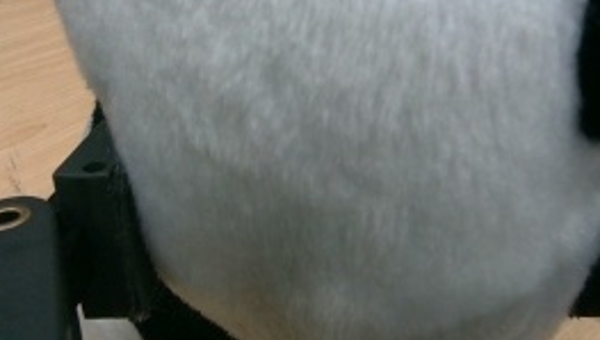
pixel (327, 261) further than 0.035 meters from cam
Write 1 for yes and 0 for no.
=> 1
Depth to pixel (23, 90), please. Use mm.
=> 306 millimeters
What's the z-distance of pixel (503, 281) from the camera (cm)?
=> 6.8 centimeters
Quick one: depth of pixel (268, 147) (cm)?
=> 6.2 centimeters
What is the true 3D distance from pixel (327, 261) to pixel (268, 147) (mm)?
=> 18 millimeters
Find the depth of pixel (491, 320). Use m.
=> 0.071 meters
